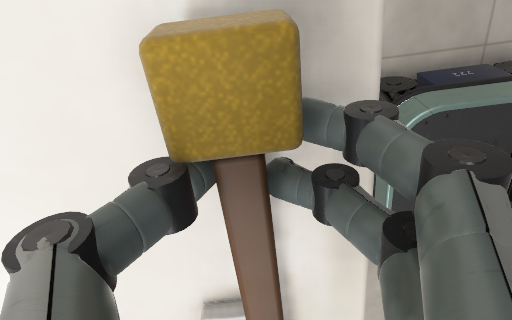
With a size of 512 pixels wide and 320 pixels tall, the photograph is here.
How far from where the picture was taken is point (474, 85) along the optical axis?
0.781m

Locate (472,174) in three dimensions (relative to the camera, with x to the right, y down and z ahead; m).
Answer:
(0.043, 0.003, 0.067)

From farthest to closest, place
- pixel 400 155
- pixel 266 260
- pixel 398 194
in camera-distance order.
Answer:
pixel 398 194, pixel 266 260, pixel 400 155

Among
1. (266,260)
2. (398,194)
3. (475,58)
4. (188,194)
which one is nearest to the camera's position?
(188,194)

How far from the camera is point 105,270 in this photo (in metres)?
0.086

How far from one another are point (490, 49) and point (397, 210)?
0.505 m

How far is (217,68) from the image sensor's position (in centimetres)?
9.1

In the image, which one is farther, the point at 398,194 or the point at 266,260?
the point at 398,194

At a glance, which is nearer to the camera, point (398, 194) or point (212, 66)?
point (212, 66)

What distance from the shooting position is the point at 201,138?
102mm

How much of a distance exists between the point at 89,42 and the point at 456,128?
78.7 cm

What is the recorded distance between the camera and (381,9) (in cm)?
13.9

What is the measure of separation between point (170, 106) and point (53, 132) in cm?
10.0

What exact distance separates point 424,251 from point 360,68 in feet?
0.356

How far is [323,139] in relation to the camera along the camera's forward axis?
11.0 centimetres

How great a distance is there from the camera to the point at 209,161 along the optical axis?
0.115 meters

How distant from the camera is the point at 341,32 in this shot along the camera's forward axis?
14.3cm

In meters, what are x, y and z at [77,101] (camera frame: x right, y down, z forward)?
(-0.083, -0.027, 0.155)

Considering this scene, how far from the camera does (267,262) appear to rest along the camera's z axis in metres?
0.136

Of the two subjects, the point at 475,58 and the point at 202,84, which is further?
the point at 475,58

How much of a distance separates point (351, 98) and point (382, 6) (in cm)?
4.0

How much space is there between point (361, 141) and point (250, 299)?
0.090 metres

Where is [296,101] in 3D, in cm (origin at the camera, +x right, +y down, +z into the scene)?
(1.2, -1.7, 9.8)
